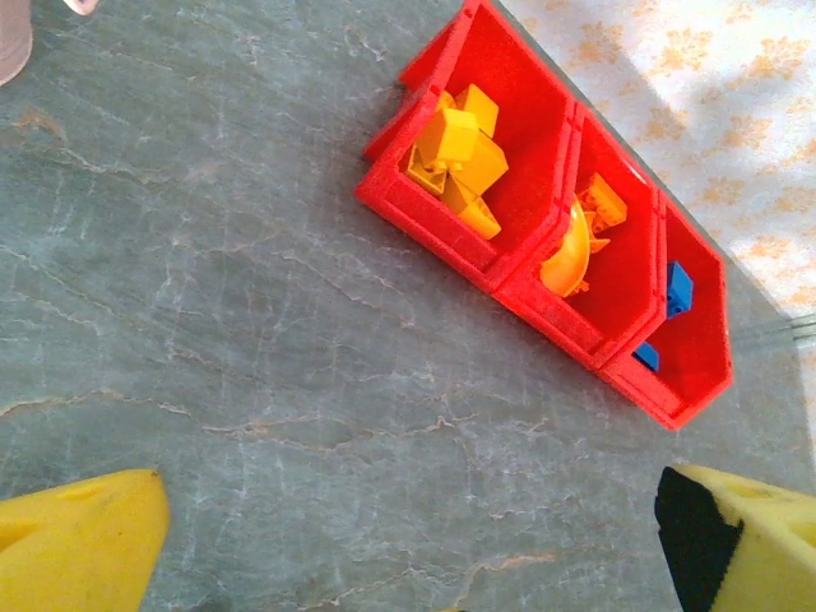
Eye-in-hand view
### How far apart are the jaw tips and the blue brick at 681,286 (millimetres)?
About 442 millimetres from the blue brick at 681,286.

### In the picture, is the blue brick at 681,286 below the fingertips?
No.

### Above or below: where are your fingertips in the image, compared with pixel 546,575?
The fingertips appear above pixel 546,575 in the image.

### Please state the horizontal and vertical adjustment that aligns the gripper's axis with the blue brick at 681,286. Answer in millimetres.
Go 247 millimetres right and 108 millimetres down.

